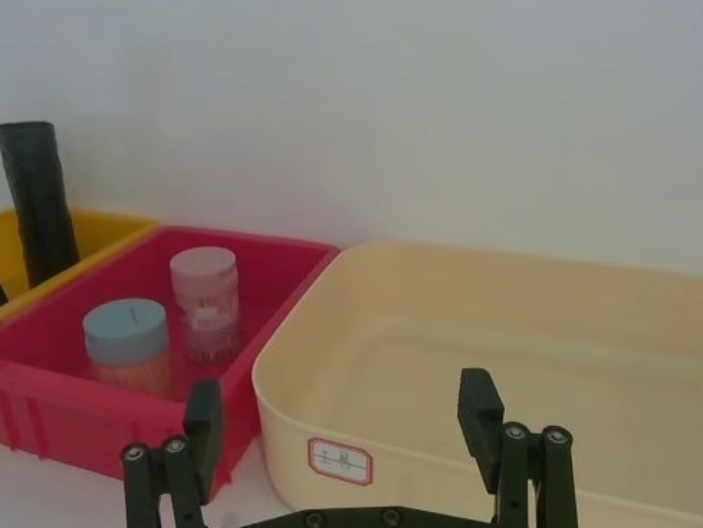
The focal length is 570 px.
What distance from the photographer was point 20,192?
0.455m

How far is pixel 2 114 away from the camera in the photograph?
0.540 meters

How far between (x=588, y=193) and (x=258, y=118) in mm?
265

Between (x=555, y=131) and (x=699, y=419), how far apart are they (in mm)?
217

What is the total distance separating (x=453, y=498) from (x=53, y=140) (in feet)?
1.376

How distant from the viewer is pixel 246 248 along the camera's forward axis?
0.490 m

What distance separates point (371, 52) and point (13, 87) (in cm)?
35.3

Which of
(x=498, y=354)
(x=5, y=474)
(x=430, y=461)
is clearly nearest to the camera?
(x=430, y=461)

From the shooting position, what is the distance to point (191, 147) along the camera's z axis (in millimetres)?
497

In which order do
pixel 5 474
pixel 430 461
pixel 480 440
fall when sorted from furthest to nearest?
pixel 5 474 > pixel 430 461 > pixel 480 440

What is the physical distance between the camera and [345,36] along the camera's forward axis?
1.395 ft

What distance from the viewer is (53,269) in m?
0.487

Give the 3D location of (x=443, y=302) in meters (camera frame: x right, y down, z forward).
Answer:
(0.075, 0.032, 0.468)

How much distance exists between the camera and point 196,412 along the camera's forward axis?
15.6cm

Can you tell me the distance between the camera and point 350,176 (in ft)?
1.537

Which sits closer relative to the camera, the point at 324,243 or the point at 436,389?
the point at 436,389

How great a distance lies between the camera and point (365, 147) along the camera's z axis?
45.5 cm

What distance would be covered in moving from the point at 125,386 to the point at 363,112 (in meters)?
0.266

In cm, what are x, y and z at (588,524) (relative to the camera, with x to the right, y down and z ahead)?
(9.6, 10.6, 23.2)

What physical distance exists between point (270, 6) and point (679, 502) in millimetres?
427

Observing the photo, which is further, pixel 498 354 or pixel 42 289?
pixel 498 354

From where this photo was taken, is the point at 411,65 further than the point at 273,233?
No

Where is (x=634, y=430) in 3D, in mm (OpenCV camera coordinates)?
(184, 109, 374)
